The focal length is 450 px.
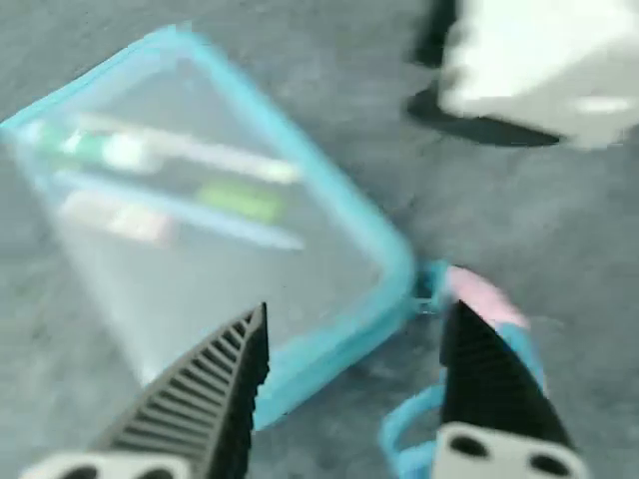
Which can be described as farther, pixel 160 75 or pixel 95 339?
pixel 160 75

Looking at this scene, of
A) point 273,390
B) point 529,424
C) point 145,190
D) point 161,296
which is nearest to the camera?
point 529,424

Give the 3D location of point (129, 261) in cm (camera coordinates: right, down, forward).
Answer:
(-9.5, 1.1, 22.7)

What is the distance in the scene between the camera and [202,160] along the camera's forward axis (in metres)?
0.241

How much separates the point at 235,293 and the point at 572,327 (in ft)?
0.463

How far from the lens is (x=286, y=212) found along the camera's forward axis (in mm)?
218

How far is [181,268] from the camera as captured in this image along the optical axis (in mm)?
220

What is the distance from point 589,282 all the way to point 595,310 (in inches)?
0.44

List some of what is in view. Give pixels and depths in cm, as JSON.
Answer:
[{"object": "pouch", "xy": [200, 210], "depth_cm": 23.0}]

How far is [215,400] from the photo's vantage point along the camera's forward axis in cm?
8.8

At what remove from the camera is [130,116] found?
261mm

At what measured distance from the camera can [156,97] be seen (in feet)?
0.860

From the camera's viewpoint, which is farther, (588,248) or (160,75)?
(160,75)

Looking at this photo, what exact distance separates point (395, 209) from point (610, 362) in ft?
0.337

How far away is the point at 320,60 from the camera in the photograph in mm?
253

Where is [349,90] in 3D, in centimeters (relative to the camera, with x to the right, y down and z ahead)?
(1.7, -7.9, 23.6)

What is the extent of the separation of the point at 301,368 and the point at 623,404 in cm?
11.8

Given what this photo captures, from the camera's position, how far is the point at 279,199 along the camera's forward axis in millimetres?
222
